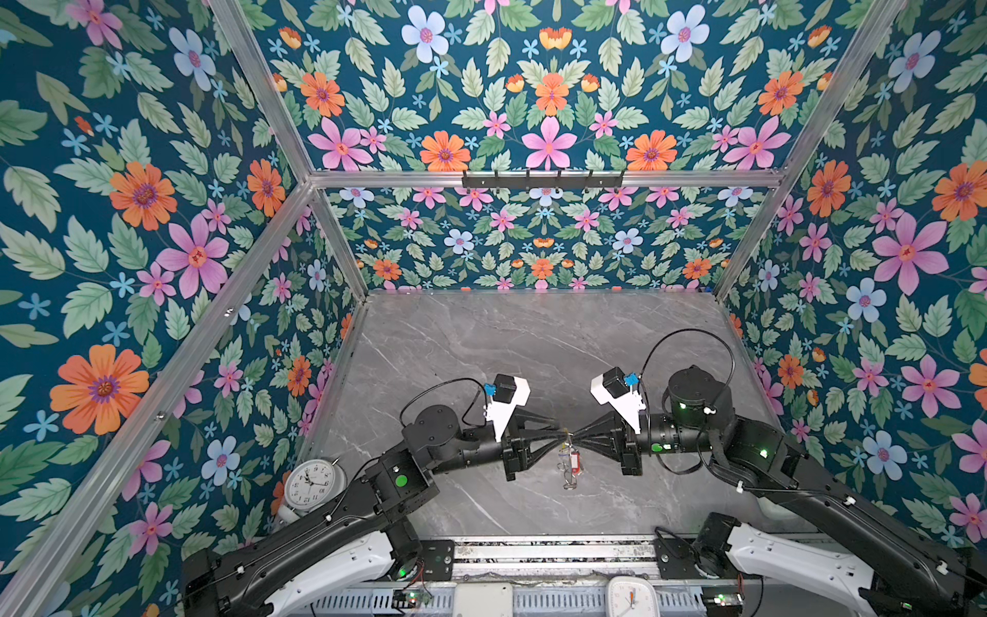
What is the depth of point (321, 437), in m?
0.94
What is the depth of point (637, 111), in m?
0.84
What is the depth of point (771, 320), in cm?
103.0
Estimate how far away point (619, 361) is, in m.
1.06
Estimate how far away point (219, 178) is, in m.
0.70
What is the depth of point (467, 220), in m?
1.06
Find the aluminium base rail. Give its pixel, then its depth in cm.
(482, 560), 77.0 cm
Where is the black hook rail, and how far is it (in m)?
(560, 181), 0.933 m
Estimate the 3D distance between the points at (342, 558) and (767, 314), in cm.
113.3
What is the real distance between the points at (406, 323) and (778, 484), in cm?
98.3
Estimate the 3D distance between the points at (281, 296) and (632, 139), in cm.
90.5
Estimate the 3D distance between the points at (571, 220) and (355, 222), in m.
0.61
